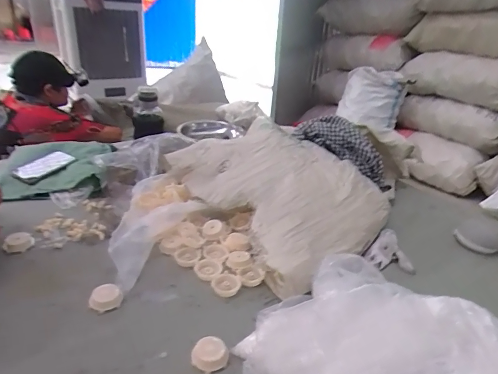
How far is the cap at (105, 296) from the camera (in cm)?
62.5
